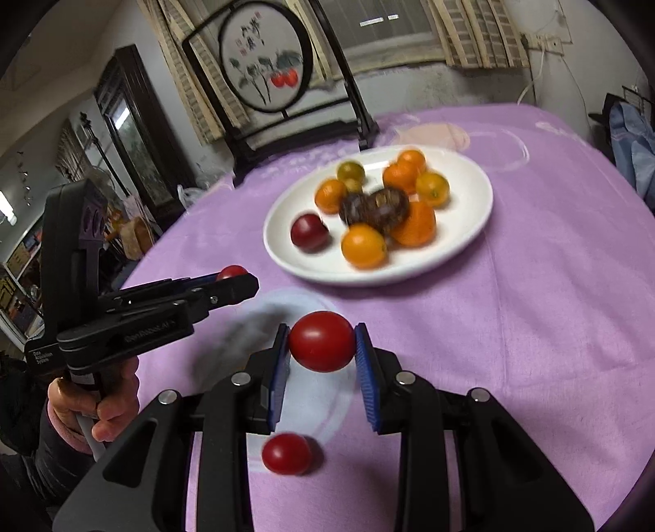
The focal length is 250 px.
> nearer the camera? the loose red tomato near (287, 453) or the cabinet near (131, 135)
loose red tomato
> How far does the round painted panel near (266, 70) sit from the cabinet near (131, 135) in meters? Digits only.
1.49
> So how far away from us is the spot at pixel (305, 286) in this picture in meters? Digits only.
0.24
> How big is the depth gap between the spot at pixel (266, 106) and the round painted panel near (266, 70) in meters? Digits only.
0.09
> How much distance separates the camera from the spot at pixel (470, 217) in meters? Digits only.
0.21
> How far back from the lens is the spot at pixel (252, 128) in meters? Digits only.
1.18
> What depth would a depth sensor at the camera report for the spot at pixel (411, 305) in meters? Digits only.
0.18
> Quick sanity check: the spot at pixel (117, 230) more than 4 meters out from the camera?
no
